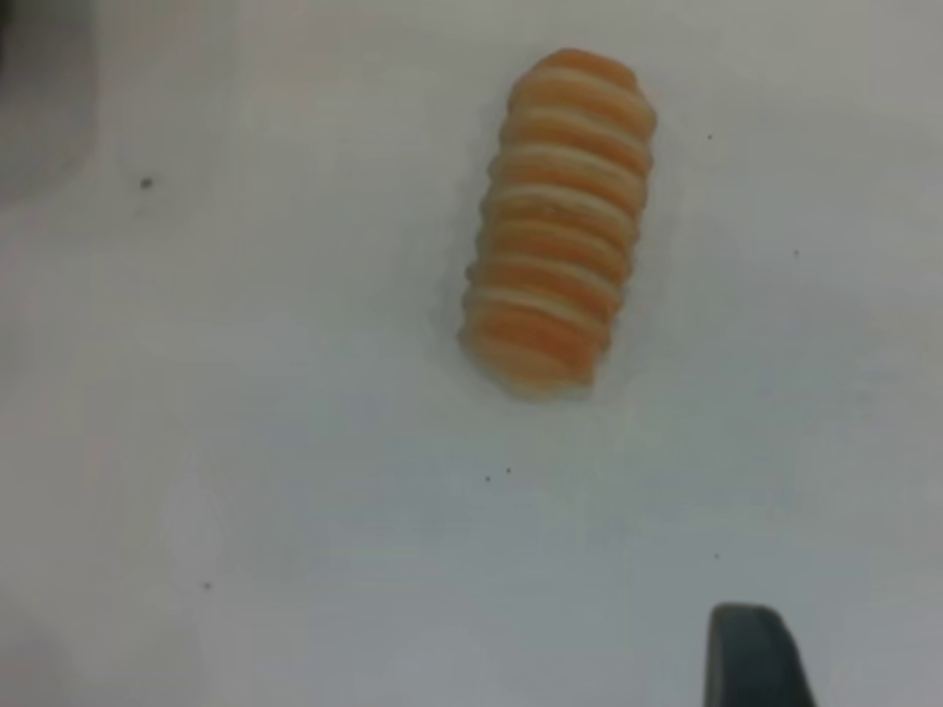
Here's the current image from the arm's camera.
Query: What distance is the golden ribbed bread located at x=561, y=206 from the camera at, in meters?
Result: about 0.408 meters
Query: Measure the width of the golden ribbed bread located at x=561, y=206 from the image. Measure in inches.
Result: about 2.4 inches
